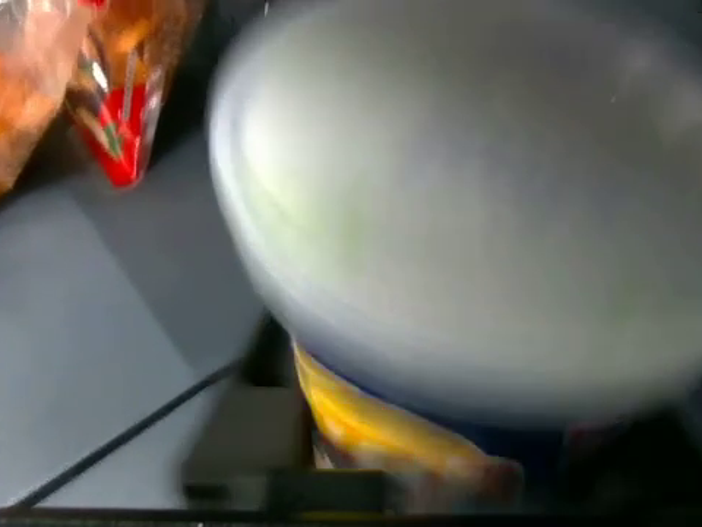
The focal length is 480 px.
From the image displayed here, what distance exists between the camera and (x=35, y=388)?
0.26 meters

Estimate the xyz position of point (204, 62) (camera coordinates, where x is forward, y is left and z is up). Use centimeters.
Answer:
(36.3, 10.7, 14.8)

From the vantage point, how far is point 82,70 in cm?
30.0

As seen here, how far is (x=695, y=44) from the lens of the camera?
139 millimetres

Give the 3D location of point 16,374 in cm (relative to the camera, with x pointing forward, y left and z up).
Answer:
(25.9, 17.0, -5.7)

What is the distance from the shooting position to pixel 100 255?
12.10 inches

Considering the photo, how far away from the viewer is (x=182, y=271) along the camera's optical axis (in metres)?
0.30

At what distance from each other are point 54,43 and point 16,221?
0.12 meters

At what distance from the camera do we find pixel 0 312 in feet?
0.92

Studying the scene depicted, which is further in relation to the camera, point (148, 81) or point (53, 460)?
point (148, 81)

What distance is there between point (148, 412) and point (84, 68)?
0.21m

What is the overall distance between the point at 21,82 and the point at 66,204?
0.270 ft

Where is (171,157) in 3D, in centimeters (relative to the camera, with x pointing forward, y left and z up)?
(36.3, 13.0, 7.7)

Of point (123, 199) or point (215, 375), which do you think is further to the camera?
point (123, 199)

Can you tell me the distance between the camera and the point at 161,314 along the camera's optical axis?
28.3cm

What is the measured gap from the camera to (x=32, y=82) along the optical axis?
28.0cm

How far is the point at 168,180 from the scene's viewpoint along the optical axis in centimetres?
34.9

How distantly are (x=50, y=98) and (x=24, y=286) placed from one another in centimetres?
10.9

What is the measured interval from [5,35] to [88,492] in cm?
23.5

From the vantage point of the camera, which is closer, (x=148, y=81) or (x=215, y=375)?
(x=215, y=375)

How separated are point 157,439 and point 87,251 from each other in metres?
0.14
